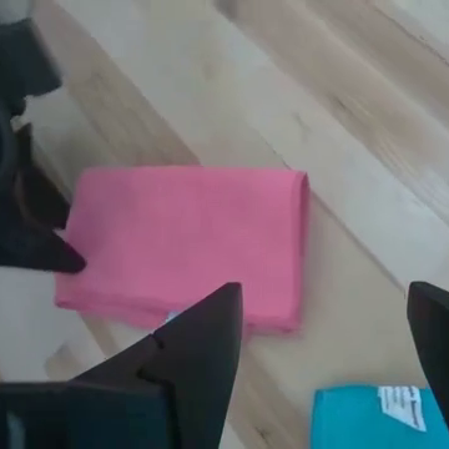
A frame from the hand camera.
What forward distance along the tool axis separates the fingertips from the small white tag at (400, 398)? 7.5 cm
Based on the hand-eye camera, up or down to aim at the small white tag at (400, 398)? down
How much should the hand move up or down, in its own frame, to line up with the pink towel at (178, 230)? down by 3.5 cm
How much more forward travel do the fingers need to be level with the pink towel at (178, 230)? 13.9 cm
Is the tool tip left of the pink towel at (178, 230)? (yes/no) no
